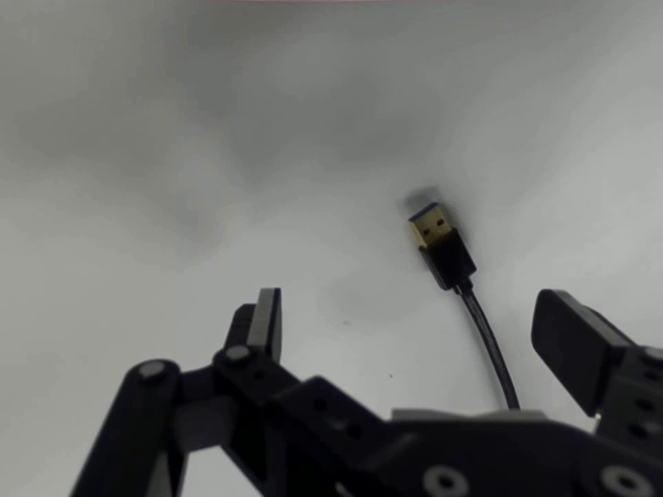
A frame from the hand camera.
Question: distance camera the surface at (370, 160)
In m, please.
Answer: 0.163 meters or so.

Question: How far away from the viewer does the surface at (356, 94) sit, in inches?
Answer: 6.0 inches or so.

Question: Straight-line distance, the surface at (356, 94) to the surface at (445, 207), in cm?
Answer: It's about 5.2 centimeters.

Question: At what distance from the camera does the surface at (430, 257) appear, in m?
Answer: Somewhere near 0.172 meters.

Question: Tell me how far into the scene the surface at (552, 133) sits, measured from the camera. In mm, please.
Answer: It's 163 millimeters away.

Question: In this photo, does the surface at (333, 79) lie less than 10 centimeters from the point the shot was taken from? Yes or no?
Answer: No.

